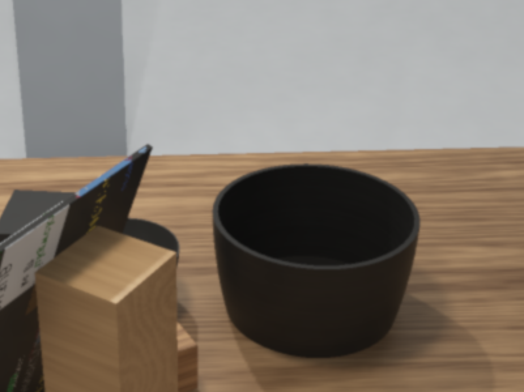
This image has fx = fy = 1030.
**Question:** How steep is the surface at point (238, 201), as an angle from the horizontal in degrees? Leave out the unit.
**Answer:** 87

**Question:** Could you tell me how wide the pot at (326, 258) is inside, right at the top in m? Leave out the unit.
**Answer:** 0.162

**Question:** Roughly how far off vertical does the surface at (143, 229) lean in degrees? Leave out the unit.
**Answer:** 7

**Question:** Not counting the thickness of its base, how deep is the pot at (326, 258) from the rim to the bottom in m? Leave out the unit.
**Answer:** 0.089

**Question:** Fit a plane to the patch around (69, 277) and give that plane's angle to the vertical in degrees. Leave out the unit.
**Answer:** 89

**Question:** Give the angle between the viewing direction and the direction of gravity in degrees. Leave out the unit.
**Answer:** 60

